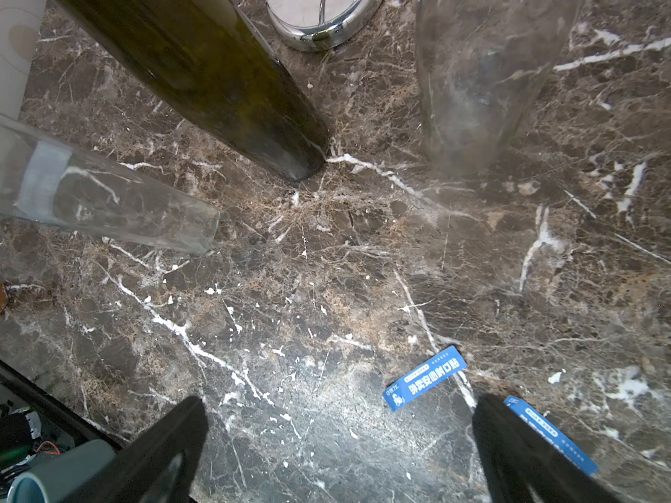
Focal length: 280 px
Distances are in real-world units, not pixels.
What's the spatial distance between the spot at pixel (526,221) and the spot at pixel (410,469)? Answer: 230 mm or so.
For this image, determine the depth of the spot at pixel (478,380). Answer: I'd say 241 mm.
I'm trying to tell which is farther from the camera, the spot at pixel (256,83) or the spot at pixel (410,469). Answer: The spot at pixel (410,469) is deeper.
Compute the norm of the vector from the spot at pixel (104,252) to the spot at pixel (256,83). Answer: ~370 mm
